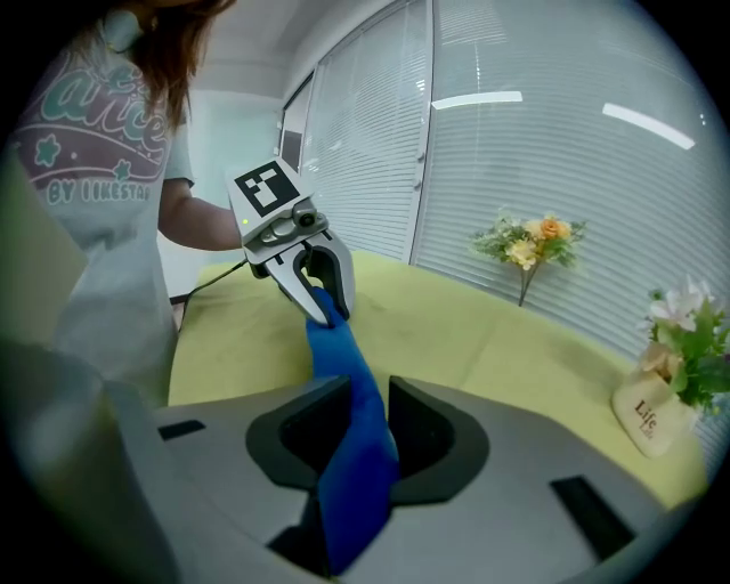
Where along the depth axis is the spot at pixel (501, 173), counting from the camera? Use millimeters.

333 millimeters

Tell me if the spot at pixel (423, 250) is beyond 200 millimeters from the camera. (Y/N)

Y

I want to know how far the spot at pixel (416, 340) is from the camera. Use millimeters.

213 millimeters

